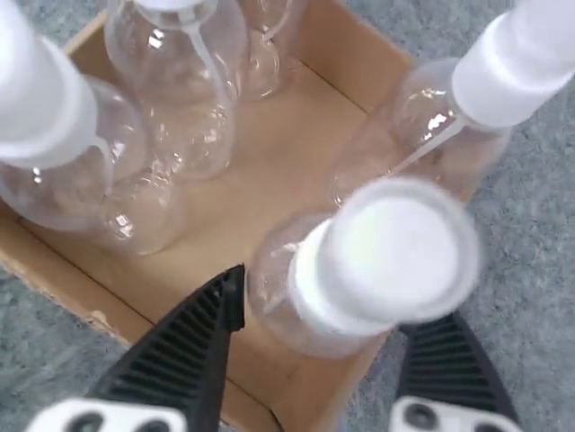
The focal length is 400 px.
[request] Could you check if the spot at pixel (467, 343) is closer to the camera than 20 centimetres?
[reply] Yes
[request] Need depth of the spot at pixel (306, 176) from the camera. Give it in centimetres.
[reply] Estimated at 24.4 centimetres.
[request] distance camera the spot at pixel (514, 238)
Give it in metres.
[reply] That's 0.256 metres.
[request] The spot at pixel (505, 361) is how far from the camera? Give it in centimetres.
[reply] 23.6 centimetres from the camera.
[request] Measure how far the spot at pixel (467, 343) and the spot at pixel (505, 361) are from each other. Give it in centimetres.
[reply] About 17.1 centimetres.
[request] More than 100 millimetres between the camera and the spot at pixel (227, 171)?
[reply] Yes
